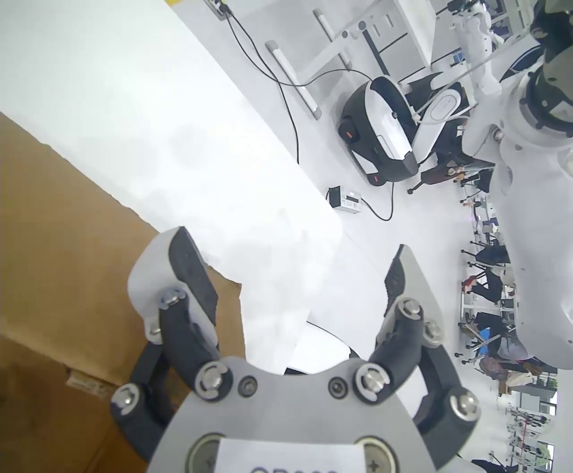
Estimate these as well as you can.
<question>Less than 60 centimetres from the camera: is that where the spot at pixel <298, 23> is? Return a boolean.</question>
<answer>False</answer>
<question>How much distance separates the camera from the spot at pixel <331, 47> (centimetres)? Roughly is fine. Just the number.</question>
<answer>100</answer>
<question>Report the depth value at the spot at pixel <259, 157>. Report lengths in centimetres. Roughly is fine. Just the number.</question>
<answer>32</answer>
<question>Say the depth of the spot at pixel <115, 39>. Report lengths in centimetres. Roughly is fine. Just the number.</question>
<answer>21</answer>
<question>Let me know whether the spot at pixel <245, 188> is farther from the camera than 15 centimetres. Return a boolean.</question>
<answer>True</answer>
